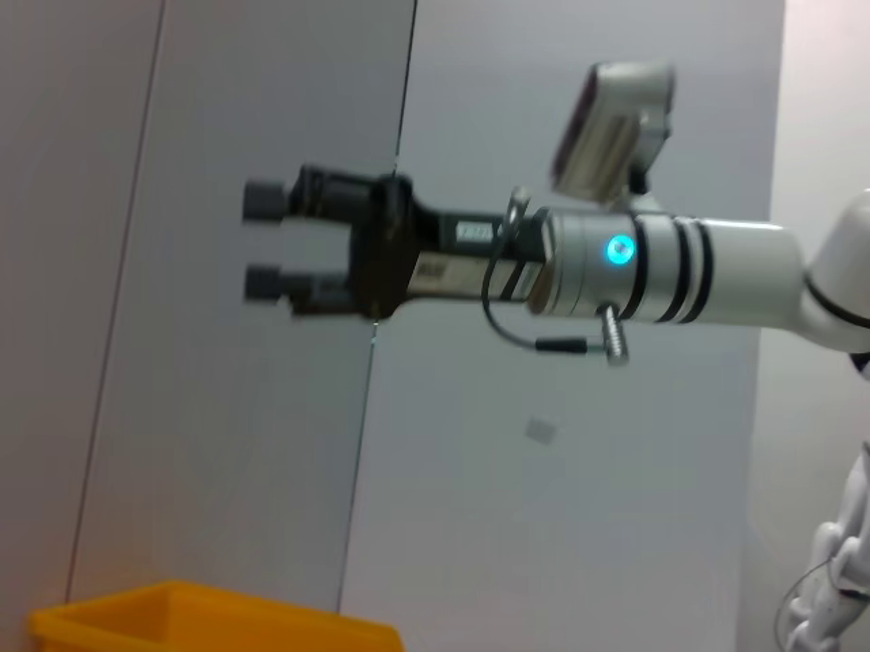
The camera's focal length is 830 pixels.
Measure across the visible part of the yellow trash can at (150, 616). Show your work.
Actual size: about 20.5 cm
Edge pixels: (29, 616), (350, 616)
Apparent size = 350 - 29 = 321 px
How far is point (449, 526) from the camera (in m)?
0.884
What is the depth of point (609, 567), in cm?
83.2
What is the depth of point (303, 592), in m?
0.832
